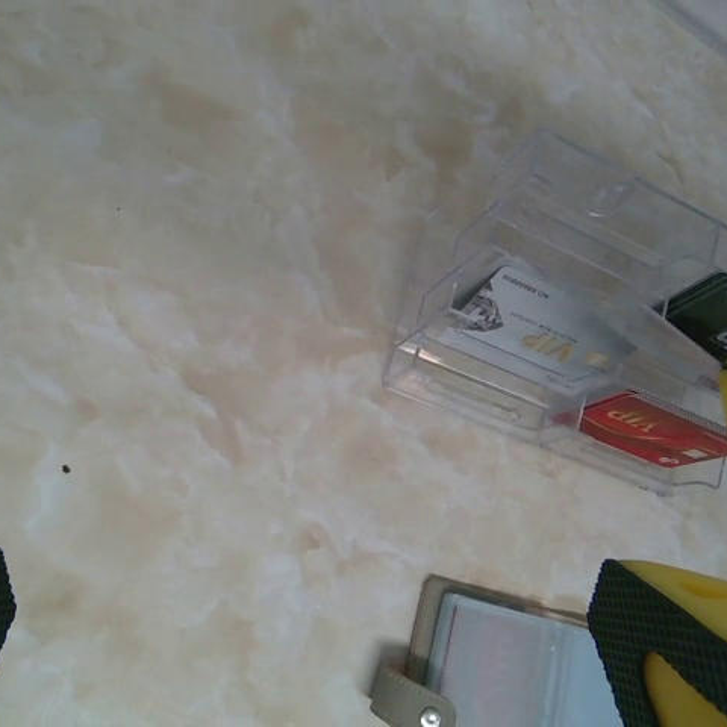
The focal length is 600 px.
To tow the red card at (659,435) farther from the whitish-grey credit card at (517,314), which way should the robot drag it, right or left?
(A) right
(B) left

(A) right

If I poke the red card at (659,435) on its right side, will it slide toward the centre of the photo?
(A) yes
(B) no

(A) yes

Should the gripper head right in the camera's view if it wants to get sideways closer to the whitish-grey credit card at (517,314)?
(A) no
(B) yes

(B) yes

